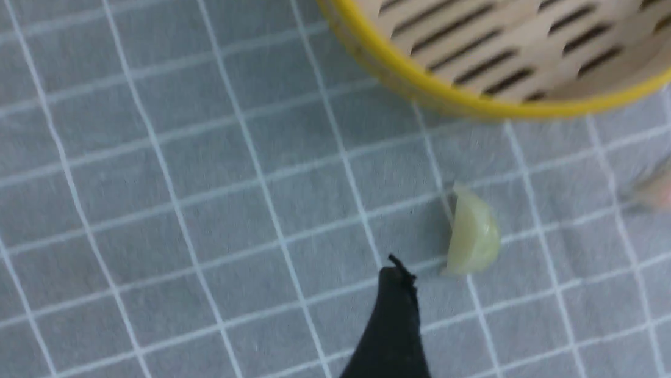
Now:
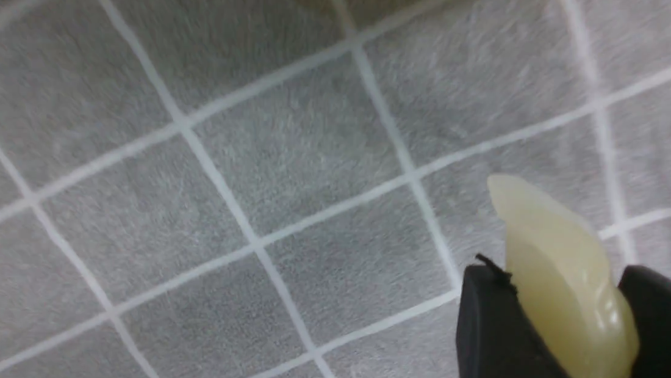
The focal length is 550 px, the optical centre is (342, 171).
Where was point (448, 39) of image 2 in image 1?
[466, 140]
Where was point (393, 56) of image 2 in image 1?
[443, 145]
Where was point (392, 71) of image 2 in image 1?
[442, 151]
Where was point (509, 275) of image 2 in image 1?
on the gripper
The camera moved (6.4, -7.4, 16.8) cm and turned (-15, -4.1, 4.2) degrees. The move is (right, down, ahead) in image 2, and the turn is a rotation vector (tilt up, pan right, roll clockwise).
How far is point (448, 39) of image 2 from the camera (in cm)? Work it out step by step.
Match in image 1: (466, 140)
Lens distortion: small
Without the rotation = (466, 140) rotated by (15, 4.1, -4.2) degrees = (508, -24)
Disparity in y = -24 − 39 = -63 px
Pixels from centre = -24 − 171 = -195 px
Depth = (focal length × move down − pixels from centre × move ahead) / disparity = (550 × (-7.4) − (-195) × 16.8) / (-63) = (-4070 − (-3276)) / (-63) = -794 / (-63) = 12.6 cm
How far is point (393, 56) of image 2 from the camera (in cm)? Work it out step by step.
Match in image 1: (443, 145)
Lens distortion: small
Without the rotation = (443, 145) rotated by (15, 4.1, -4.2) degrees = (483, -16)
Disparity in x = 483 − 393 = 90 px
Pixels from centre = 483 − 342 = 141 px
Depth = (focal length × move right − pixels from centre × move ahead) / disparity = (550 × 6.4 − 141 × 16.8) / 90 = (3520 − 2368.8) / 90 = 1151.2 / 90 = 12.8 cm
